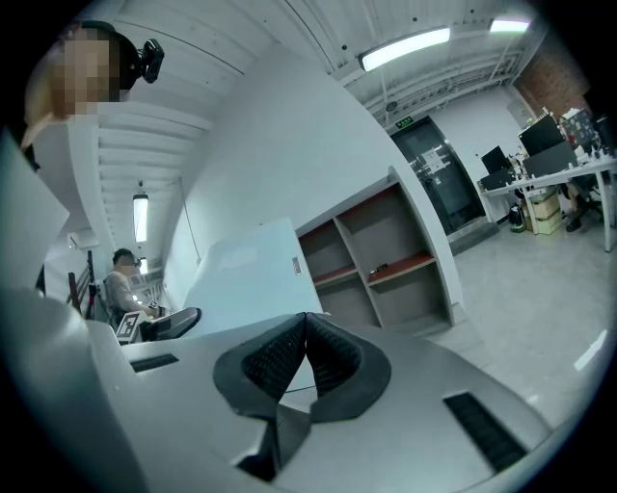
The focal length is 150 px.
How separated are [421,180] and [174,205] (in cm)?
453.7

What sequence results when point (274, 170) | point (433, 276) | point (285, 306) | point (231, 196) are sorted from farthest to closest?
point (231, 196) > point (274, 170) > point (433, 276) > point (285, 306)

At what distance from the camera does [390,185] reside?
0.411 m

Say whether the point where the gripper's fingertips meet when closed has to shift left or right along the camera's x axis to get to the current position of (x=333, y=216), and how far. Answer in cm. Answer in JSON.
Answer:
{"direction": "right", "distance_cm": 9.5}

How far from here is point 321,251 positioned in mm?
705

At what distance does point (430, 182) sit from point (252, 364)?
3624mm

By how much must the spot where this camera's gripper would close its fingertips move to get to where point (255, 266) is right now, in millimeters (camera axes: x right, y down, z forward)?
(-89, -13, 147)

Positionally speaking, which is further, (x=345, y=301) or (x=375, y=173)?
(x=345, y=301)

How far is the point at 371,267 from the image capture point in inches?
23.56

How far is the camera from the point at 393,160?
0.492m

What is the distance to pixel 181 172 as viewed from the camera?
5.000ft

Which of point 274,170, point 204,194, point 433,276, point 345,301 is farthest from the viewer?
point 204,194

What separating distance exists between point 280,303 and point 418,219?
0.459 meters

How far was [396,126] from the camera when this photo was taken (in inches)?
75.66

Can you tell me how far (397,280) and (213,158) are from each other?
1.650 m

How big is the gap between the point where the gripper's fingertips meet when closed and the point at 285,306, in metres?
0.090

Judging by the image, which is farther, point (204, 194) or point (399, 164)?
point (204, 194)

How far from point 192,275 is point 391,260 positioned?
231.5 centimetres

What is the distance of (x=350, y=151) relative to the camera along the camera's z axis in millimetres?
566

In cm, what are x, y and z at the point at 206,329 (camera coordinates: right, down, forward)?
(-15.2, 12.8, 17.2)

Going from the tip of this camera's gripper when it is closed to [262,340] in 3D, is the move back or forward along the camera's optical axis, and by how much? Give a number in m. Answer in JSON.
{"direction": "back", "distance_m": 0.039}

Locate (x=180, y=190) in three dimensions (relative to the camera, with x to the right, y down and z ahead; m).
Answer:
(-1.797, -0.759, 1.581)

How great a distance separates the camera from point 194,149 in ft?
4.222

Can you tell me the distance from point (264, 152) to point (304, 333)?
97.2 cm

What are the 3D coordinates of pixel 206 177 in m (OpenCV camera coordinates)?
(-0.982, -0.641, 1.160)

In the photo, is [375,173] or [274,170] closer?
[375,173]

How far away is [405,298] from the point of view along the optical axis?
1.788ft
